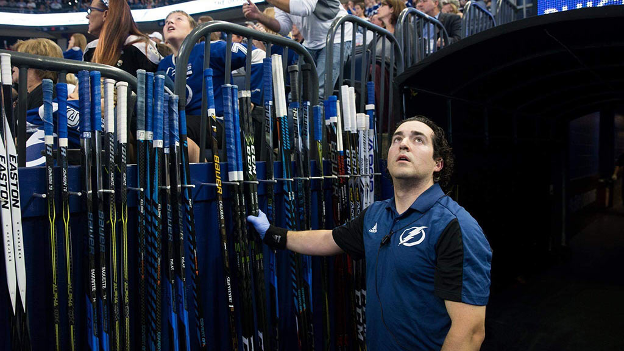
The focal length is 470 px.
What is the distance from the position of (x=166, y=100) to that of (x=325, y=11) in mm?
3818

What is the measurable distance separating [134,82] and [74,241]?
34.1 inches

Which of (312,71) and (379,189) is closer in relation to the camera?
(312,71)

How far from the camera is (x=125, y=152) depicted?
7.23 feet

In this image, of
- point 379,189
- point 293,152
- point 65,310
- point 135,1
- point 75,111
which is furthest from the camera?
point 135,1

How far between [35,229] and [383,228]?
5.52ft

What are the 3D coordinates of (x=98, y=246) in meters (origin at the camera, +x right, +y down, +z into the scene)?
(-0.96, 0.32, 2.14)

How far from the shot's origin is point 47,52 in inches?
151

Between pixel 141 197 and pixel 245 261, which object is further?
pixel 245 261

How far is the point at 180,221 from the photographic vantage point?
243 cm

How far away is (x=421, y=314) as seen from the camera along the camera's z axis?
2320 mm

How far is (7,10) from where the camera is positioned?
36.7 feet

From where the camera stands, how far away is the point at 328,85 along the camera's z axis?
380cm

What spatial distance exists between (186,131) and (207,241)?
68 cm

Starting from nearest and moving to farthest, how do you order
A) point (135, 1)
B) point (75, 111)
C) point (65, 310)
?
point (65, 310) < point (75, 111) < point (135, 1)

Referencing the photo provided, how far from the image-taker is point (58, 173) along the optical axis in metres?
2.05

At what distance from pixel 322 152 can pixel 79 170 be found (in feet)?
6.19

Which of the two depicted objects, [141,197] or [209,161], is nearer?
[141,197]

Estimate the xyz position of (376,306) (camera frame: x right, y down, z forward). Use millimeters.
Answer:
(350, 708, 2557)

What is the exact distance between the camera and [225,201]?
2.85m

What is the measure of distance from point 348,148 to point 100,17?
9.08 feet

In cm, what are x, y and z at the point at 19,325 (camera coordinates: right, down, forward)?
(-115, 59, 186)

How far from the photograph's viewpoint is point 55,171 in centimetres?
205
